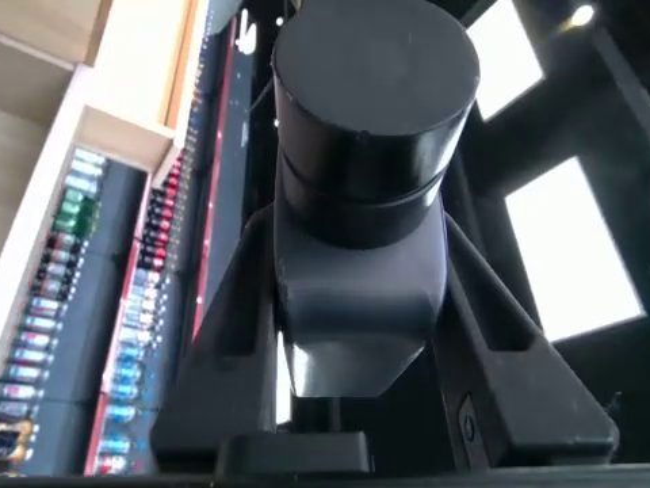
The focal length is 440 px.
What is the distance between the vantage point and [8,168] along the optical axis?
0.685 meters

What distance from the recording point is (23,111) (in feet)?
2.391

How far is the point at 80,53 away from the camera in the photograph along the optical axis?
0.677 meters

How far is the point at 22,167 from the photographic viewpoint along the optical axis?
70.0 cm

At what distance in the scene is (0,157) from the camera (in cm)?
68.6

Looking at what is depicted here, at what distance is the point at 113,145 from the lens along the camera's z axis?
807mm

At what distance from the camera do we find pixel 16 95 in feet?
2.306

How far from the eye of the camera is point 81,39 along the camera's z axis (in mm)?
662
